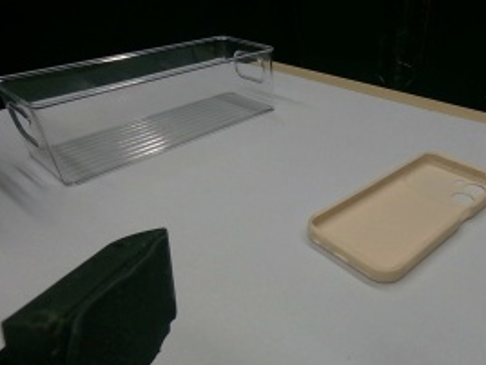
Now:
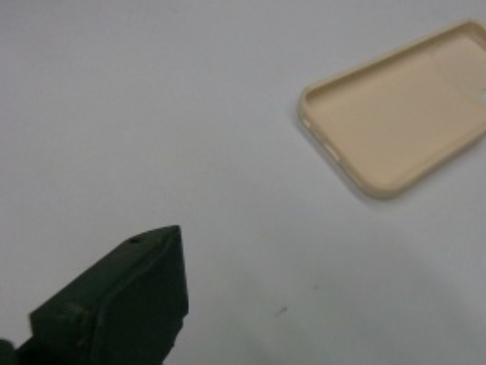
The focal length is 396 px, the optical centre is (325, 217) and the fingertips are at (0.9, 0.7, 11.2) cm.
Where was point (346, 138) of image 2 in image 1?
[351, 244]
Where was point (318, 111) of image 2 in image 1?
[324, 230]
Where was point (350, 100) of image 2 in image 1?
[348, 219]
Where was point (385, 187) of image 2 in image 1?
[390, 270]
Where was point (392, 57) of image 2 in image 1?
[374, 186]
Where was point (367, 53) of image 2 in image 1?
[354, 188]
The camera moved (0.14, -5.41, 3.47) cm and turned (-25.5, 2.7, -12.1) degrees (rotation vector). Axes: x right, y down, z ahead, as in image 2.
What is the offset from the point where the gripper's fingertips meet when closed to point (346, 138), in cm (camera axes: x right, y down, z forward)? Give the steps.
In image 1: (351, 244)
Lens distortion: small
Corrected for the turn = (351, 244) rotated by (25.5, -2.7, 12.1) degrees = (346, 65)
Parallax in y = 65 - 138 = -73 px
Pixels from centre = 65 - 217 = -152 px
Depth = (focal length * move down - pixels from centre * move ahead) / parallax = (396 * (-5.41) - (-152) * 3.47) / (-73) = (-2142.36 - (-527.44)) / (-73) = -1614.92 / (-73) = 22.1 cm
Right of the camera = (x - centre x) * depth / focal length = (346 - 325) * 22.1 / 396 = 1.2 cm
Down from the camera = (y - centre y) * depth / focal length = (138 - 217) * 22.1 / 396 = -4.4 cm
From the fingertips = (right, down, depth) - fingertips = (1.2, -4.4, 22.1) - (0.9, 0.7, 11.2) = (0.3, -5.1, 10.9) cm
Between the fingers? no
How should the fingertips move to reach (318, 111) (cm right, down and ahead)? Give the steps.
In image 1: (324, 230)
Lens distortion: small
Corrected for the turn = (324, 230) rotated by (25.5, -2.7, 12.1) degrees = (321, 42)
Parallax in y = 42 - 111 = -69 px
Pixels from centre = 42 - 217 = -175 px
Depth = (focal length * move down - pixels from centre * move ahead) / parallax = (396 * (-5.41) - (-175) * 3.47) / (-69) = (-2142.36 - (-607.25)) / (-69) = -1535.11 / (-69) = 22.2 cm
Right of the camera = (x - centre x) * depth / focal length = (318 - 325) * 22.2 / 396 = -0.4 cm
Down from the camera = (y - centre y) * depth / focal length = (111 - 217) * 22.2 / 396 = -5.9 cm
From the fingertips = (right, down, depth) - fingertips = (-0.4, -5.9, 22.2) - (0.9, 0.7, 11.2) = (-1.3, -6.6, 11.0) cm
Between the fingers? no
